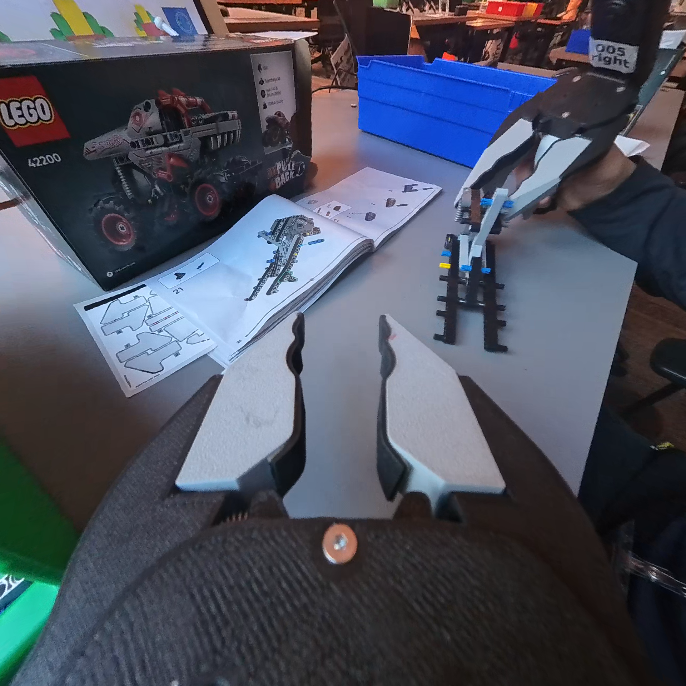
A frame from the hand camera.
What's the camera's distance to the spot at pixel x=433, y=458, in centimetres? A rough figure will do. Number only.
7
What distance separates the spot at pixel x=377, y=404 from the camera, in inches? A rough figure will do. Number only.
8
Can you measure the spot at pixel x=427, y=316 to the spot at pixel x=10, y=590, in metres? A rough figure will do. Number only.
0.28
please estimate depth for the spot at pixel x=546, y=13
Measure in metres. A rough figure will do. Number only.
4.47
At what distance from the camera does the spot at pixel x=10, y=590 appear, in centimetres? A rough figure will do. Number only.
12
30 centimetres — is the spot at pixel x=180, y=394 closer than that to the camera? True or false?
True.
